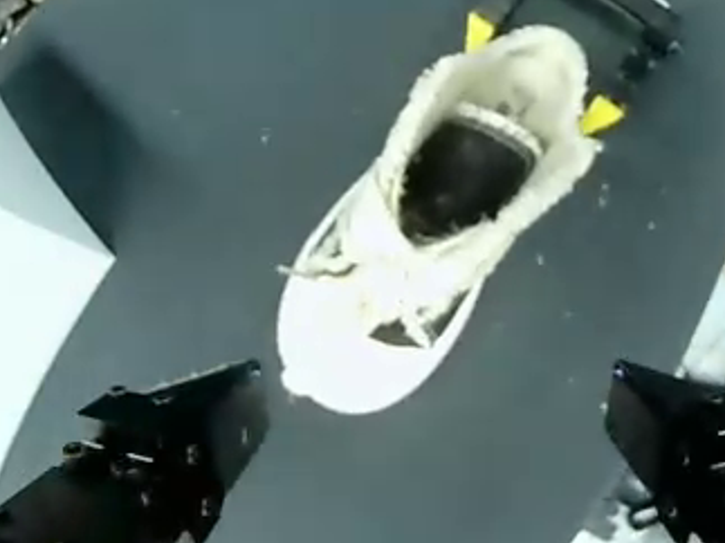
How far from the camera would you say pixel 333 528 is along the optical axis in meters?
0.264

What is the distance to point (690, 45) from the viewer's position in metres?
0.296

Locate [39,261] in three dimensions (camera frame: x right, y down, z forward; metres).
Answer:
(-0.199, 0.001, 0.241)

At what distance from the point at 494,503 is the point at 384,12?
35.4 cm

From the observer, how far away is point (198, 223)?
309 mm

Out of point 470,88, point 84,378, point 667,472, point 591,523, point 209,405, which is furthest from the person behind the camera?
point 591,523

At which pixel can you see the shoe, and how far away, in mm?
(432, 216), 231 mm

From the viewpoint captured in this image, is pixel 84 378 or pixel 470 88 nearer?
pixel 470 88

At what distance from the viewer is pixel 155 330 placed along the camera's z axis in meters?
0.298

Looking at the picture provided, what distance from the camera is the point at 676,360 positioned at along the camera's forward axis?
0.257 m

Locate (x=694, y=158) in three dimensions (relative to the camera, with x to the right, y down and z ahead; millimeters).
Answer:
(242, -79, 279)

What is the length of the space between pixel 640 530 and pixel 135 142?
3.588ft

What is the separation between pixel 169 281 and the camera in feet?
0.994

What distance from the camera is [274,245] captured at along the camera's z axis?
30.0 cm

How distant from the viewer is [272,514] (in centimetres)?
26.9

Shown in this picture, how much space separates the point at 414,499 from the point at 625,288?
0.187 m

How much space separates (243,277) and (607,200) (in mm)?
243
